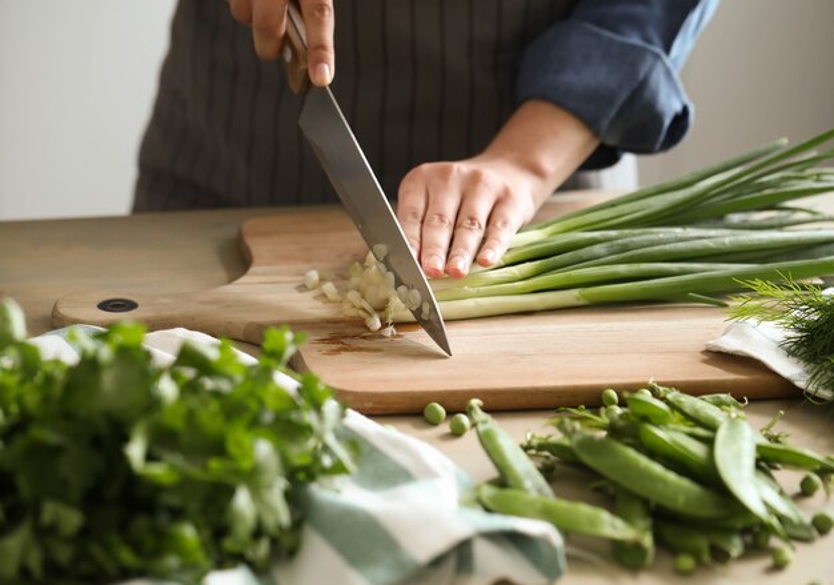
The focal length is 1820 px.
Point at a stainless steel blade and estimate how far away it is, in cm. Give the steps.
Pixel: (365, 199)
Edges: (307, 92), (450, 353)
Size in pixels = sqrt((450 - 307)^2 + (353 - 92)^2) = 298 px
Real size: about 17.6 cm
Depth = focal length * real size / size in pixels = 1820 * 17.6 / 298 = 107.5 cm
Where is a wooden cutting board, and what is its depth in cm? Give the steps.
Pixel: (416, 363)
Edges: (64, 299), (794, 389)
Size in pixels = sqrt((794 - 64)^2 + (389 - 299)^2) = 736 px
Real size: about 41.9 cm
Depth = focal length * real size / size in pixels = 1820 * 41.9 / 736 = 103.6 cm
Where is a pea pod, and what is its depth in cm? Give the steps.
Pixel: (650, 479)
Edges: (572, 441), (732, 515)
Size in pixels = sqrt((732 - 572)^2 + (515 - 441)^2) = 176 px
Real size: about 8.2 cm
Depth = focal length * real size / size in pixels = 1820 * 8.2 / 176 = 84.8 cm
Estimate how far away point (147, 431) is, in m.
0.77
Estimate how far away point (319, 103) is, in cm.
107.7
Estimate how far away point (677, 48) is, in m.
1.30
